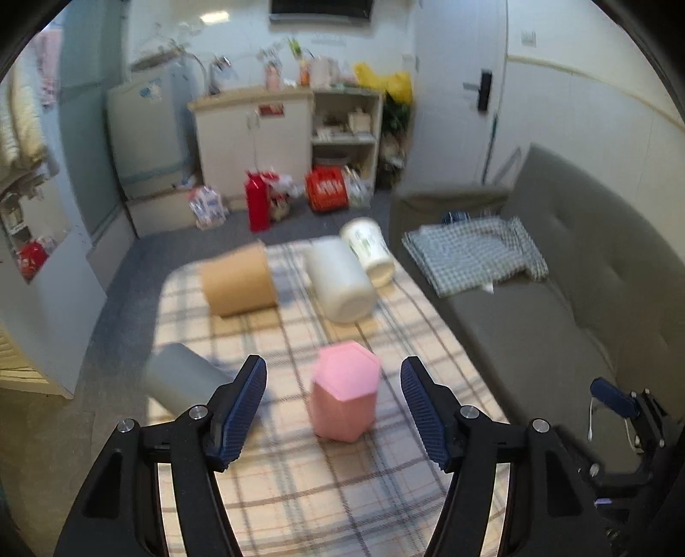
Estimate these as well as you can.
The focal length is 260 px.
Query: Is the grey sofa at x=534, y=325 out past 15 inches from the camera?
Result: yes
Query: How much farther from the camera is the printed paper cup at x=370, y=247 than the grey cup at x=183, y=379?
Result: about 6.8 inches
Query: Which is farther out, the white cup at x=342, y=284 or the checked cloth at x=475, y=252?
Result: the checked cloth
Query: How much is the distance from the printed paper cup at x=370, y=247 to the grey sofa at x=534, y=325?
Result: about 24.4 inches
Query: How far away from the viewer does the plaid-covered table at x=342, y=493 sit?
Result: about 7.6 inches
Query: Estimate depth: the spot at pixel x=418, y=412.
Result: about 3.6 inches
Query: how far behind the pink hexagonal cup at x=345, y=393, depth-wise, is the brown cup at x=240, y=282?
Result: about 4.9 inches
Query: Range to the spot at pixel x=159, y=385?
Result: about 7.8 inches
